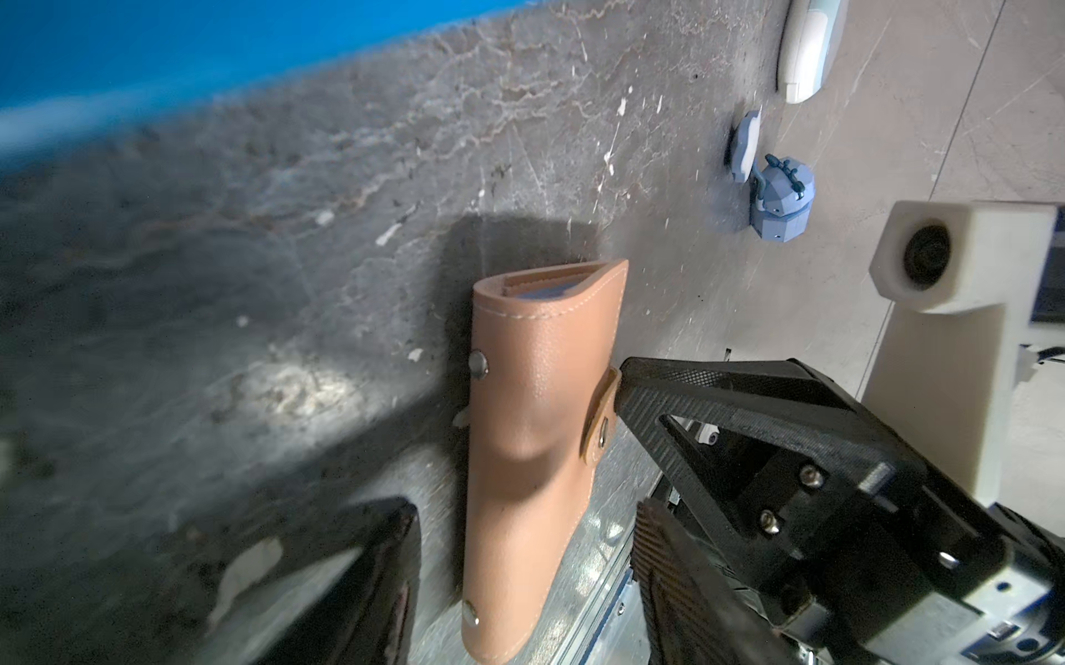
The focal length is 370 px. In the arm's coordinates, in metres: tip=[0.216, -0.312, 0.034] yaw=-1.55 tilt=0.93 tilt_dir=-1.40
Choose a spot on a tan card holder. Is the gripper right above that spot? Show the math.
Tan card holder: at (536, 438)
Where the gripper would land: (510, 518)
Offset right in the picture ≈ 0.005 m
Offset up in the picture ≈ 0.022 m
Picture right, in the arm's axes = (cos(yaw), sin(yaw)) = (cos(-1.55), sin(-1.55)) = (0.021, -1.000)
Picture up, in the arm's axes = (-sin(yaw), cos(yaw)) = (1.000, 0.021)
Move = offset right * picture right + offset up * picture up = 0.005 * (0.021, -1.000) + 0.022 * (1.000, 0.021) = (0.022, -0.005) m
Target = tip + move = (0.216, -0.312) + (0.022, -0.005) = (0.238, -0.317) m
Distance to move = sqrt(0.022^2 + (-0.005)^2) = 0.023 m
Lined up (within 0.02 m)? 0.023 >= 0.02, so no
